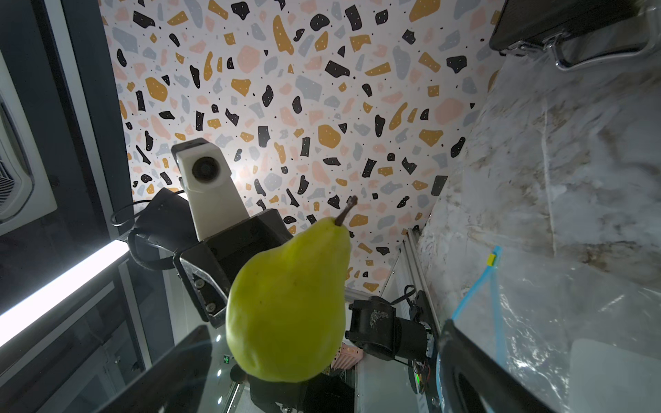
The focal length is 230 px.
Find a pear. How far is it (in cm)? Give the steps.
Pixel: (285, 304)
Edges: (234, 281), (343, 291)
Size in pixels = √((343 − 234)² + (291 − 281)²) = 109 px
Physical size ≈ 5.4 cm
Distance from the camera = focal length × physical size ÷ size in pixels = 230 × 5.4 ÷ 109 = 11.4 cm
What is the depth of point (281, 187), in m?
0.711
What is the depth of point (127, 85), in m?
0.659
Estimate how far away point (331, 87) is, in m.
0.571
